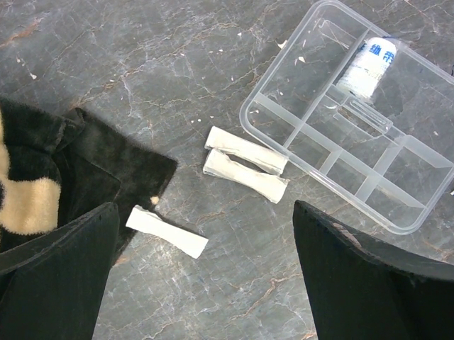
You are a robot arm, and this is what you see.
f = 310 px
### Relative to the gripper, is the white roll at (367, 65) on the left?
no

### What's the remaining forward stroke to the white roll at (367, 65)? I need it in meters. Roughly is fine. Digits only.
0.18

